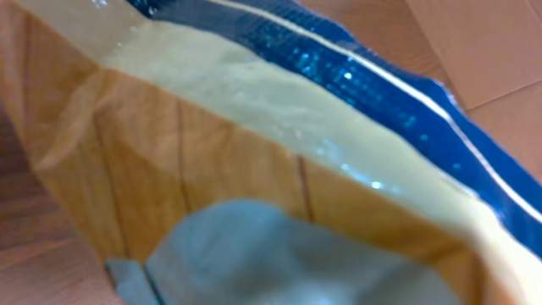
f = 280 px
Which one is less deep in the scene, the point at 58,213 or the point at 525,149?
the point at 58,213
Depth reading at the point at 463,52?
60.6 centimeters
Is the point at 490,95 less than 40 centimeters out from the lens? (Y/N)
N
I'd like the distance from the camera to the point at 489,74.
58.3 centimeters
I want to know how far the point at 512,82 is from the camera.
55.9 centimeters
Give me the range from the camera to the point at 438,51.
64.3 centimeters
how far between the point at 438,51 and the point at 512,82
16.2 centimeters
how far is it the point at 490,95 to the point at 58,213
76.3 centimeters
